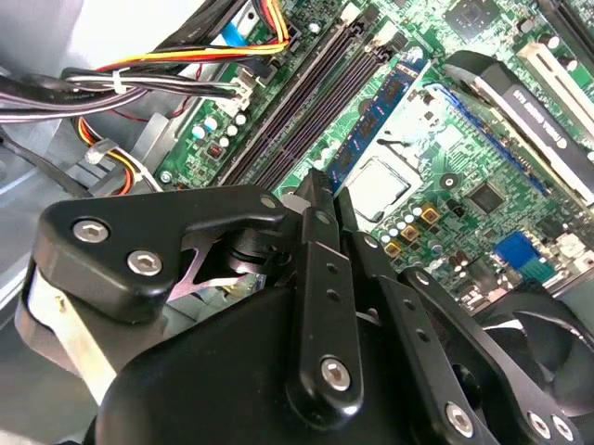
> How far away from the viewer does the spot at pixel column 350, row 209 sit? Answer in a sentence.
The camera is 151 mm from the spot at pixel column 350, row 209.
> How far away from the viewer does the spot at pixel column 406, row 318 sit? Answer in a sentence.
The camera is 89 mm from the spot at pixel column 406, row 318.
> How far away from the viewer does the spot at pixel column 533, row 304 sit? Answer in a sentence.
The camera is 212 mm from the spot at pixel column 533, row 304.
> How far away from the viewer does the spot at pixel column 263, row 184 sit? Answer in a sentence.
The camera is 244 mm from the spot at pixel column 263, row 184.
